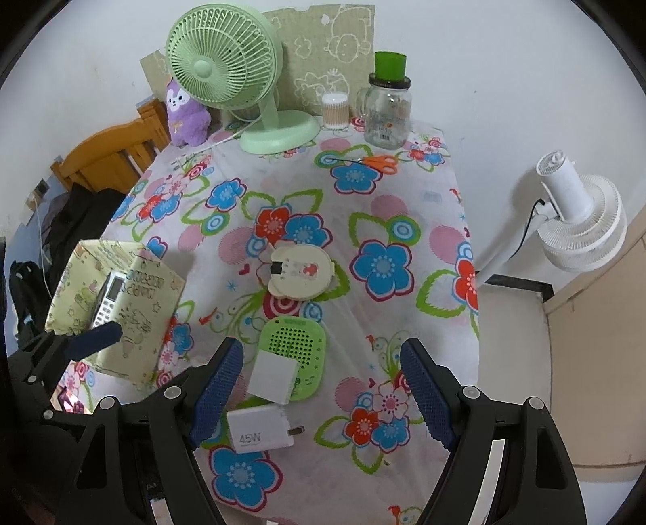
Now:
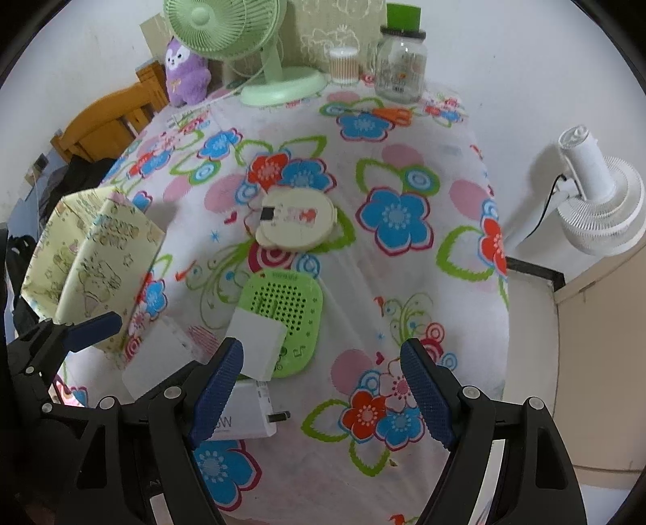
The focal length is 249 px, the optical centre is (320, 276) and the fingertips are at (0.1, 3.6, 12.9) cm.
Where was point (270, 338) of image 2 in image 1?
[286, 372]
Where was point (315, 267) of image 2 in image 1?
[318, 313]
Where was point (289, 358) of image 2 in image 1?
[302, 386]
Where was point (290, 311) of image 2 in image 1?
[301, 350]
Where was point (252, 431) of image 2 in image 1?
[275, 442]
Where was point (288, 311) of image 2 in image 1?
[299, 350]
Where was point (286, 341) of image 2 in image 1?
[299, 373]
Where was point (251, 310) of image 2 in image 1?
[269, 350]
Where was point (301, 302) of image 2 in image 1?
[309, 342]
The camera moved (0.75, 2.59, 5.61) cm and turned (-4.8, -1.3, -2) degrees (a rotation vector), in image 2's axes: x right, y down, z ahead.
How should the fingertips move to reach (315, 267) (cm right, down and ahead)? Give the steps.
Match in image 1: (318, 313)
Lens distortion: small
Corrected for the turn = (318, 313) rotated by (4.8, 1.3, 2) degrees = (323, 292)
Disparity in y = 292 − 267 = 25 px
Pixels from centre = 292 − 276 = 16 px
Depth = (focal length × move down − pixels from centre × move ahead) ÷ disparity = (249 × 2.59 − 16 × 5.61) ÷ 25 = (644.91 − 89.76) ÷ 25 = 555.15 ÷ 25 = 22.2 cm
Right of the camera = (x − centre x) × depth ÷ focal length = (315 − 320) × 22.2 ÷ 249 = -0.4 cm
Down from the camera = (y − centre y) × depth ÷ focal length = (267 − 276) × 22.2 ÷ 249 = -0.8 cm
From the fingertips = (right, down, depth) − fingertips = (-0.4, -0.8, 22.2) − (0.1, 3.6, 12.9) = (-0.5, -4.4, 9.3) cm
If I closed now, would that point be between the fingertips? no
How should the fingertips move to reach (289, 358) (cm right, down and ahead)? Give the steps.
Match in image 1: (302, 386)
Lens distortion: too large to triangulate
Depth by eye ≈ 18.4 cm
Right of the camera ≈ -2.4 cm
Down from the camera ≈ 6.3 cm
From the fingertips = (right, down, depth) − fingertips = (-2.4, 6.3, 18.4) − (0.1, 3.6, 12.9) = (-2.5, 2.7, 5.5) cm
If I closed now, would that point be between the fingertips? no
